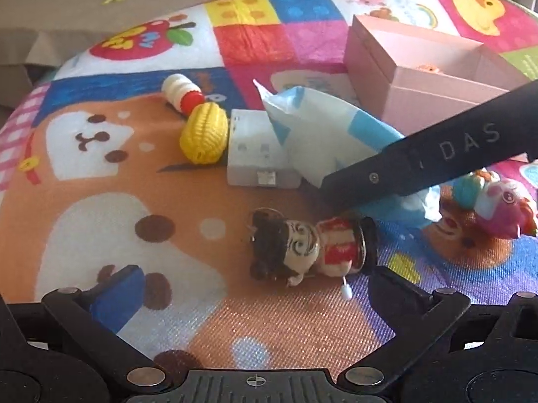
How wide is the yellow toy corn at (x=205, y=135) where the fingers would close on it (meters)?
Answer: approx. 0.031m
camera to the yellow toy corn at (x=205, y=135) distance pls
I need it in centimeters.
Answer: approx. 24.0cm
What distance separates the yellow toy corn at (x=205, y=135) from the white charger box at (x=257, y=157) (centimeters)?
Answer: approx. 3.7cm
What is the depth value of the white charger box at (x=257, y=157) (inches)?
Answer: approx. 9.4in
